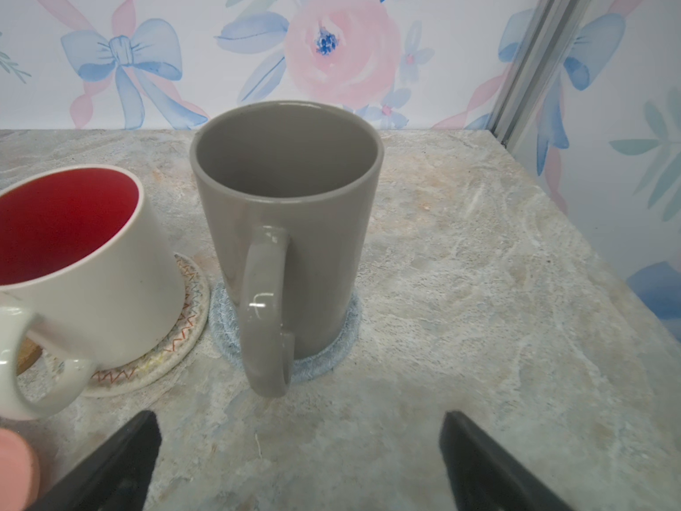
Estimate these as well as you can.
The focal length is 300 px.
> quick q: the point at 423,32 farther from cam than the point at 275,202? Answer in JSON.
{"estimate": true}
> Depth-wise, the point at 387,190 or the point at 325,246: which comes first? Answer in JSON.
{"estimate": "point at 325,246"}
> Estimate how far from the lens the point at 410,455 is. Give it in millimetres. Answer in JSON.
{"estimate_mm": 165}
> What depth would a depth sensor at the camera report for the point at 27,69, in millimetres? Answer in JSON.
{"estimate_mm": 329}
